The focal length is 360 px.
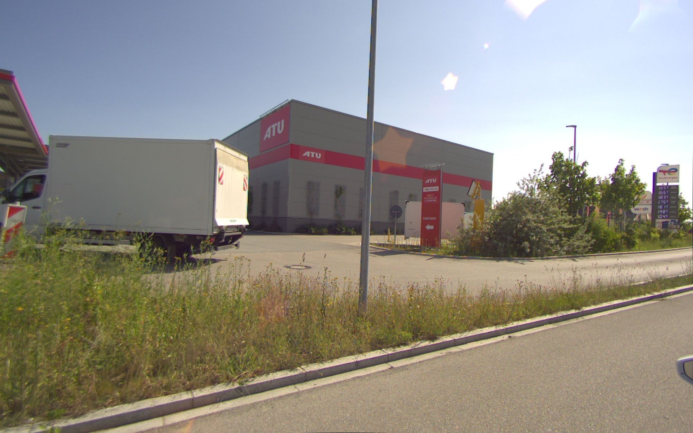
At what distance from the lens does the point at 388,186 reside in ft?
102

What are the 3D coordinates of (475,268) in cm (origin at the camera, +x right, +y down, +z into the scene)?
(387, 146, 1088)

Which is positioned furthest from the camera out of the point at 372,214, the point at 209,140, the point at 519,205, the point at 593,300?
the point at 372,214

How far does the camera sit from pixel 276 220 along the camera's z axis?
26.4m

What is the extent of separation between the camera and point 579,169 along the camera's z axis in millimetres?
18825

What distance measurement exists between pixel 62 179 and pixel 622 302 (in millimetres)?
13173

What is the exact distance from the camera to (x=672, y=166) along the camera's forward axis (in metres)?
28.7

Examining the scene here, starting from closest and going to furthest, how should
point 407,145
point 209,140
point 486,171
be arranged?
point 209,140 → point 407,145 → point 486,171

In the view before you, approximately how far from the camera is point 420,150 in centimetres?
3339

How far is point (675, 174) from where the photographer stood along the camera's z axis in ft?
93.7

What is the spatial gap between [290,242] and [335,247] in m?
2.83

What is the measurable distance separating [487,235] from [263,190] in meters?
18.6

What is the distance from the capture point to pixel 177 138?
8984 mm

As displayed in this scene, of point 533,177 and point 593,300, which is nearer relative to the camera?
point 593,300

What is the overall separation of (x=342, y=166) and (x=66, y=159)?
20375 millimetres

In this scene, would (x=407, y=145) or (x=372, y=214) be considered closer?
(x=372, y=214)

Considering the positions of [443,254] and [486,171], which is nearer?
[443,254]

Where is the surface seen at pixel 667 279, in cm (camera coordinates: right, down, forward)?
(825, 151, 921)

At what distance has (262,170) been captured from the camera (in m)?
29.3

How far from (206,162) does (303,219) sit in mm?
17252

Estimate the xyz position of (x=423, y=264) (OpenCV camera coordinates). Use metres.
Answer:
(2.37, 1.39, 11.36)

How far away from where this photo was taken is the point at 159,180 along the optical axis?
9.03 metres

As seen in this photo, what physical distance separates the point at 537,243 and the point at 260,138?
877 inches
